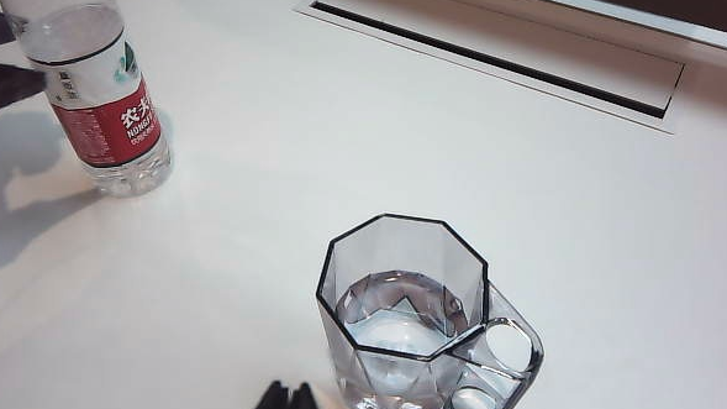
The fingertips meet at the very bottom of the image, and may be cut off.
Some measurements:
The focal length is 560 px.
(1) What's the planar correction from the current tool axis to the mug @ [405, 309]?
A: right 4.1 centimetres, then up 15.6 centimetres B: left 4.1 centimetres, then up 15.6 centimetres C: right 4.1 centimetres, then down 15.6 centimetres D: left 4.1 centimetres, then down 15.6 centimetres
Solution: C
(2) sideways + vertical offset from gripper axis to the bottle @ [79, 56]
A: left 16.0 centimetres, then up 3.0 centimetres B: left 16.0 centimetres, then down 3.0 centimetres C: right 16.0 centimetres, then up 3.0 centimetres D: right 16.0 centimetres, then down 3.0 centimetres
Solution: B
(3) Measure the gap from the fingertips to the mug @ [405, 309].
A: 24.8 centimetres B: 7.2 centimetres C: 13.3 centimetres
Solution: A
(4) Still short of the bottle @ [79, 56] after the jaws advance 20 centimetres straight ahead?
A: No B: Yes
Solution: B
